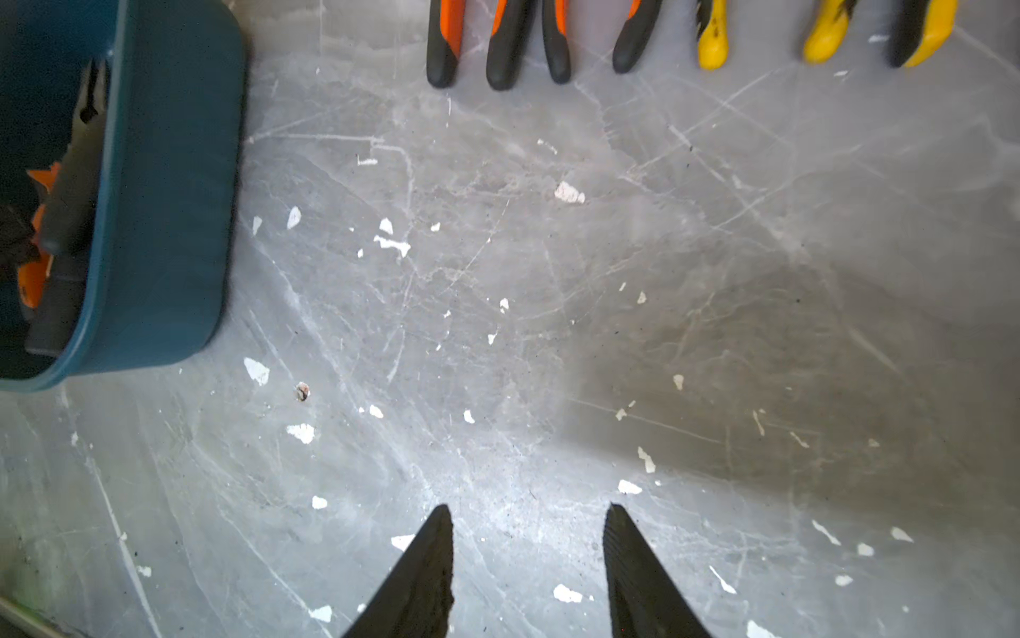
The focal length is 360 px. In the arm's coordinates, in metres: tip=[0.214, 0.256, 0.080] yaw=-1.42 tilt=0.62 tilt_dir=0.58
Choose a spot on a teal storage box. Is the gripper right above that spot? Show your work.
Teal storage box: at (171, 45)
Going straight down, the gripper lands at: (568, 454)
Gap right in the image ≈ -0.196 m
Gap up in the image ≈ 0.191 m
Image right, in the arm's axes = (cos(yaw), sin(yaw)) = (cos(-1.42), sin(-1.42)) = (0.150, -0.989)
Image up, in the arm's axes = (-sin(yaw), cos(yaw)) = (0.989, 0.150)
Move = gap right × image right + gap up × image up = -0.196 × (0.150, -0.989) + 0.191 × (0.989, 0.150) = (0.159, 0.222) m
New position = tip + move = (0.214, 0.256) + (0.159, 0.222) = (0.373, 0.478) m
Length of the move = √(0.159² + 0.222²) = 0.273 m
Lined up (within 0.02 m)? 0.273 ≥ 0.02, so no
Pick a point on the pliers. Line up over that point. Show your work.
Pliers: at (922, 30)
Going straight down, the gripper lands at: (568, 454)
Gap right in the image ≈ 0.133 m
Gap up in the image ≈ 0.154 m
Image right, in the arm's axes = (cos(yaw), sin(yaw)) = (cos(-1.42), sin(-1.42)) = (0.150, -0.989)
Image up, in the arm's axes = (-sin(yaw), cos(yaw)) = (0.989, 0.150)
Move = gap right × image right + gap up × image up = 0.133 × (0.150, -0.989) + 0.154 × (0.989, 0.150) = (0.172, -0.108) m
New position = tip + move = (0.214, 0.256) + (0.172, -0.108) = (0.386, 0.148) m
Length of the move = √(0.172² + (-0.108)²) = 0.203 m
Lined up already (within 0.02 m)? 0.203 ≥ 0.02, so no
